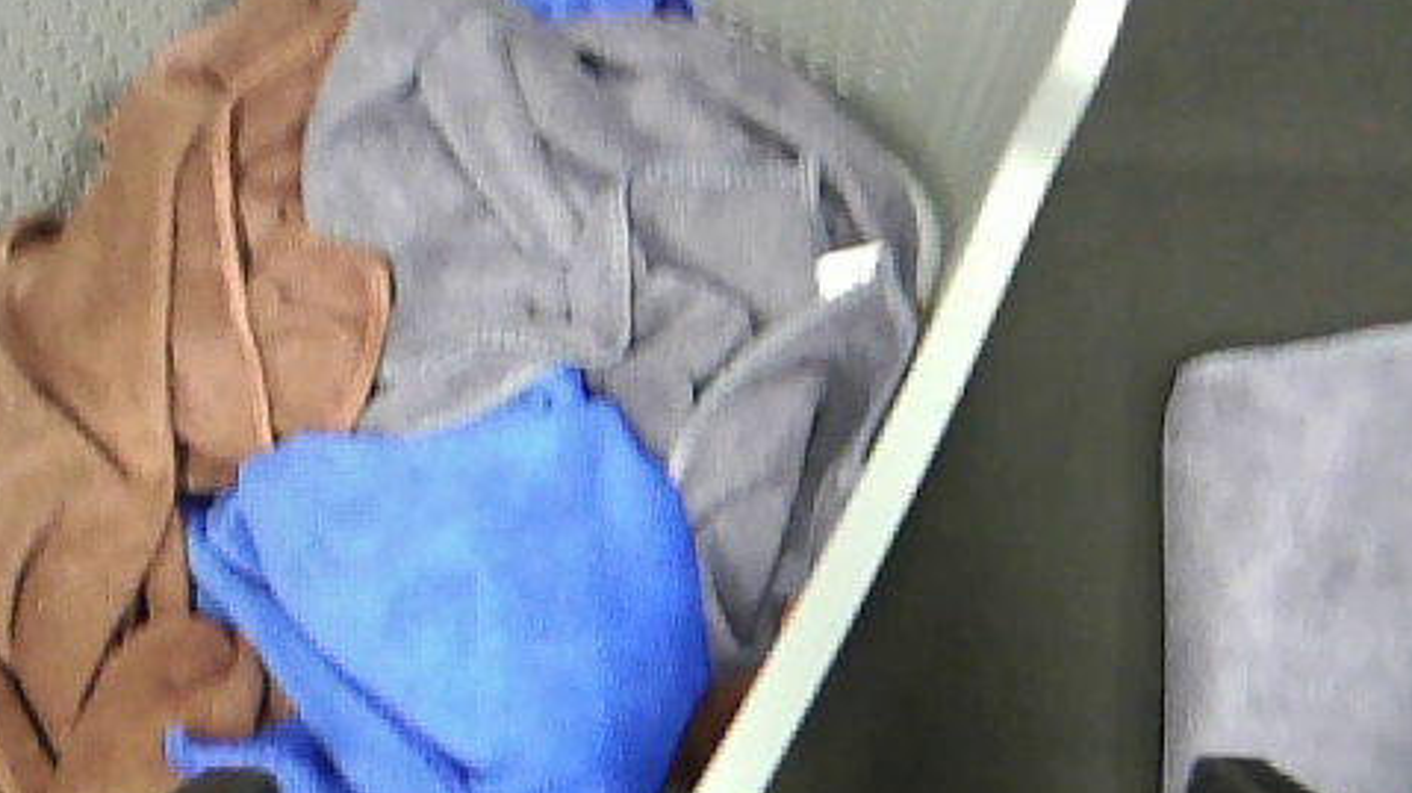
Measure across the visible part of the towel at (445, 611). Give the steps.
Actual size ≈ 14.4 cm
Opposite edges: (237, 490), (675, 746)
Size in pixels = √((675 − 237)² + (746 − 490)²) = 507 px
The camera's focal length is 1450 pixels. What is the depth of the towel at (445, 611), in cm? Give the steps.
Depth = focal length × actual size ÷ size in pixels = 1450 × 14.4 ÷ 507 = 41.2 cm
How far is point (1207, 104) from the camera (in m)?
0.51
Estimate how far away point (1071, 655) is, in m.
0.45
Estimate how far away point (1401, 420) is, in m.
0.47
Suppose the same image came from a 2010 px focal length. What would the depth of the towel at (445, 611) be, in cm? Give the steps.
Depth = focal length × actual size ÷ size in pixels = 2010 × 14.4 ÷ 507 = 57.1 cm
